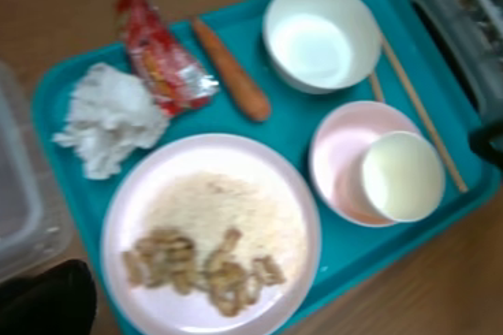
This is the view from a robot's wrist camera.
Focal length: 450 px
[request] From fingertips to the small white cup located at (398, 172), what's the distance, in inches?
[reply] 12 inches from the fingertips.
[request] Is the plate located at (177, 319) beyond where the jaws end up after a 4 inches advance along their pointing direction?
[reply] yes
[request] how far left-right is the plate located at (177, 319) relative to the hand
Give it in inches.
[reply] Should be 4 inches left.
[request] by how far is the plate located at (177, 319) above or below the gripper axis in the wrist cam image
Give it in inches.
[reply] Moving 9 inches down aligns it.
